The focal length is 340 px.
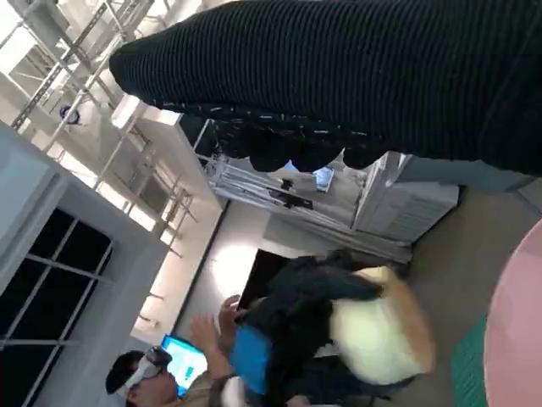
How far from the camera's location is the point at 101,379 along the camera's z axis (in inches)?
118.40

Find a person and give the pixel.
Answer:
(148,378)

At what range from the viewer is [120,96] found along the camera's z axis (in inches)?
112.09
